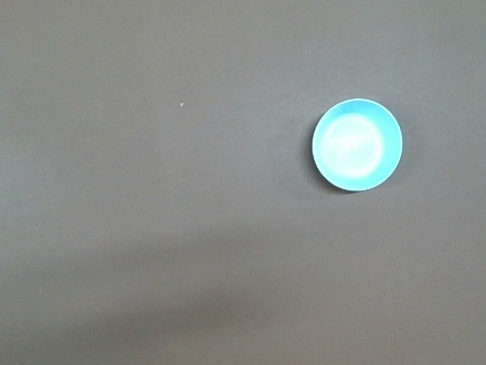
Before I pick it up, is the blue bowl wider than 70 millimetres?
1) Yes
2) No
1
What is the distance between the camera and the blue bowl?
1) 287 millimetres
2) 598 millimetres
2
